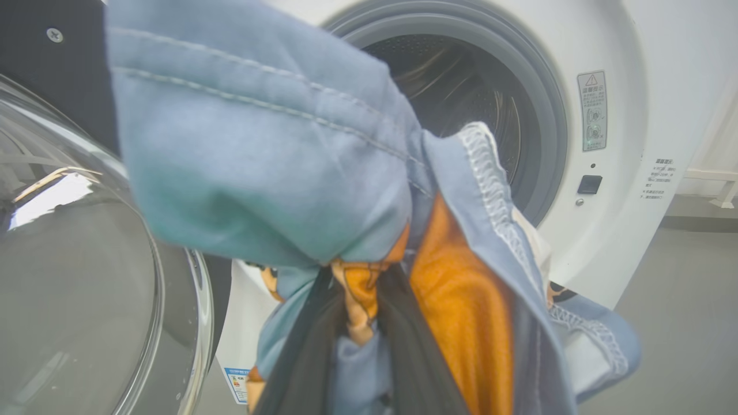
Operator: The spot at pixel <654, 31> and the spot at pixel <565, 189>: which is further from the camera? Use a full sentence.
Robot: Of the spot at pixel <654, 31> and the spot at pixel <565, 189>, the more remote from the camera is the spot at pixel <565, 189>.
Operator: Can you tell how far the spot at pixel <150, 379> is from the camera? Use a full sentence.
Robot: The spot at pixel <150, 379> appears at a camera distance of 22.4 cm.
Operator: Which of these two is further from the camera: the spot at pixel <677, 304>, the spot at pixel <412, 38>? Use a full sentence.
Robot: When the spot at pixel <677, 304> and the spot at pixel <412, 38> are compared by camera distance, the farther is the spot at pixel <677, 304>.
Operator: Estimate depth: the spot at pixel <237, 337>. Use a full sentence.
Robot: The distance from the camera to the spot at pixel <237, 337> is 41.5 cm.
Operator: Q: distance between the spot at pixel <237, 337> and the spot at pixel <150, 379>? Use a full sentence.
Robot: The spot at pixel <237, 337> and the spot at pixel <150, 379> are 20.0 cm apart.
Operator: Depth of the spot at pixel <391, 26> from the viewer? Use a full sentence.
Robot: In camera coordinates, the spot at pixel <391, 26> has a depth of 25.7 cm.
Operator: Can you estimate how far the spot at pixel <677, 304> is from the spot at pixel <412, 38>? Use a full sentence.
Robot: The spot at pixel <412, 38> and the spot at pixel <677, 304> sit about 104.3 cm from each other.
